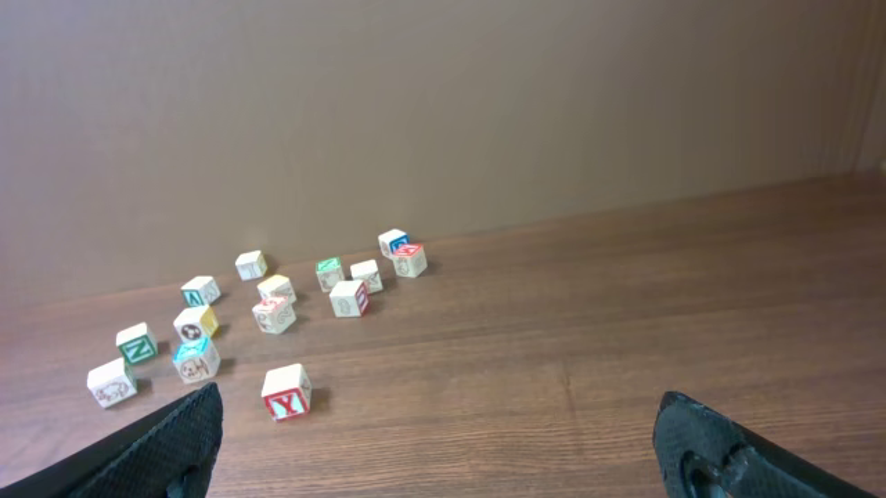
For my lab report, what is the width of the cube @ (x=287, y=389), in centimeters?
It measures about 3.7 cm.
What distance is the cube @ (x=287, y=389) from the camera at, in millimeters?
The depth is 361 mm.
